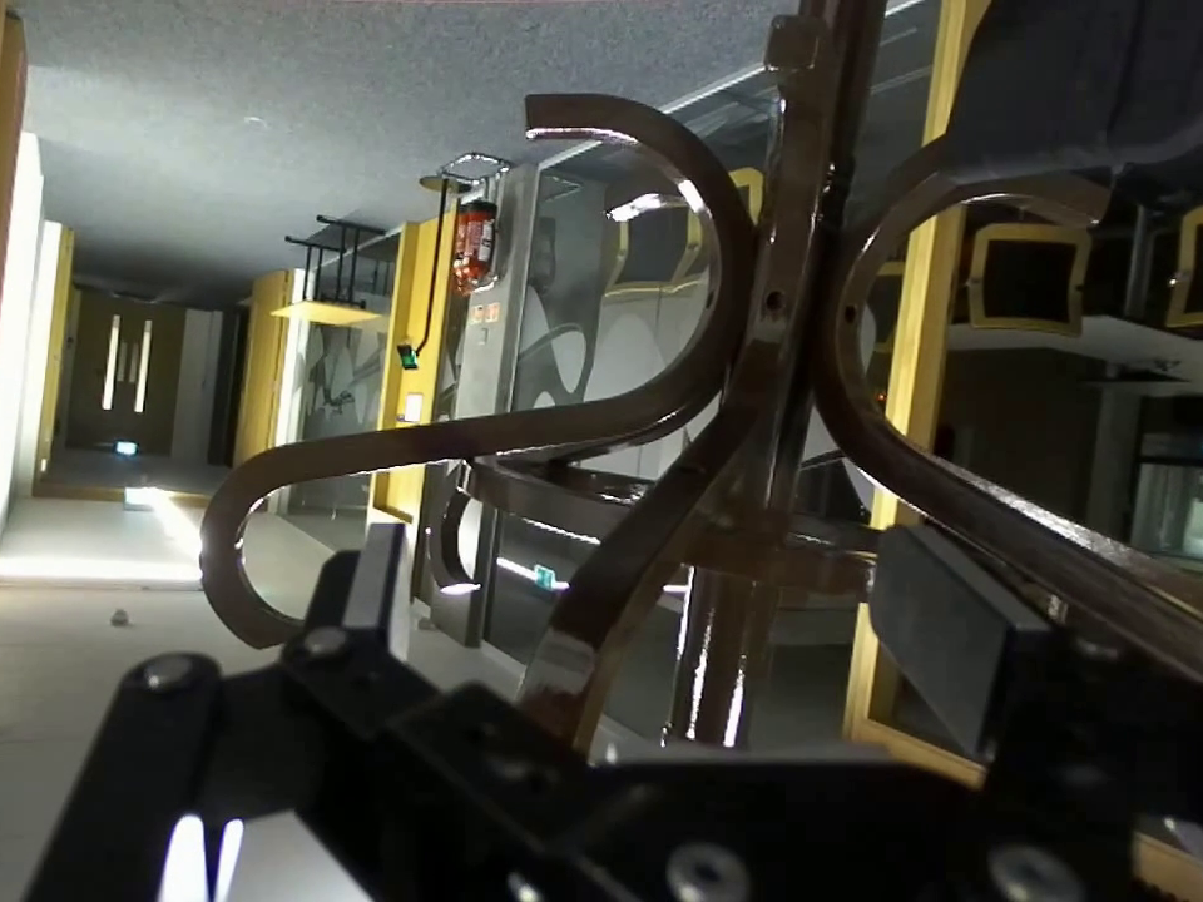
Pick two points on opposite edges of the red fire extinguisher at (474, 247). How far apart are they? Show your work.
Physical span ≈ 59.4 cm
Edges: (471, 292), (478, 199)
Span in the image = √((478 − 471)² + (292 − 199)²) = 93 px
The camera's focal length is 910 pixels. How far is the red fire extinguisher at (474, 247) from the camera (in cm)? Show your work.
Distance = focal length × physical span / span in the image = 910 × 59.4 / 93 = 581.2 cm
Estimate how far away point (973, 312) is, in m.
4.399
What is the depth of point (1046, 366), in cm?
488.6
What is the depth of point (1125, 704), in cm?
10.5
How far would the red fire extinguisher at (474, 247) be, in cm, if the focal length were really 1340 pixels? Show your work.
Distance = focal length × physical span / span in the image = 1340 × 59.4 / 93 = 855.9 cm
